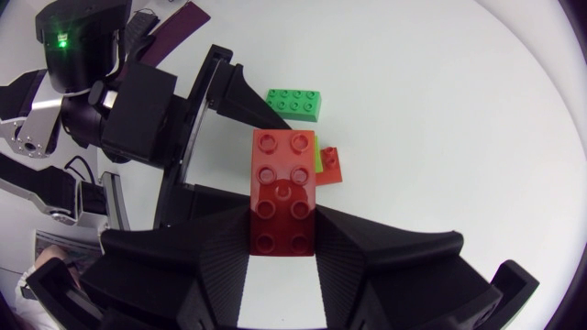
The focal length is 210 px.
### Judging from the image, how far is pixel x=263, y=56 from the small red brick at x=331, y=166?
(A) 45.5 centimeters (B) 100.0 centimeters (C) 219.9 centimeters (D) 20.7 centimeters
D

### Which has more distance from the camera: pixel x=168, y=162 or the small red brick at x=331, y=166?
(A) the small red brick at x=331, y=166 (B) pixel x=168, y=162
A

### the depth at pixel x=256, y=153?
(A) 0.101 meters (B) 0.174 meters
A

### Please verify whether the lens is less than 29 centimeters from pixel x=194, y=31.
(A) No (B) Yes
A

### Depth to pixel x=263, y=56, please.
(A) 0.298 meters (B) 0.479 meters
A

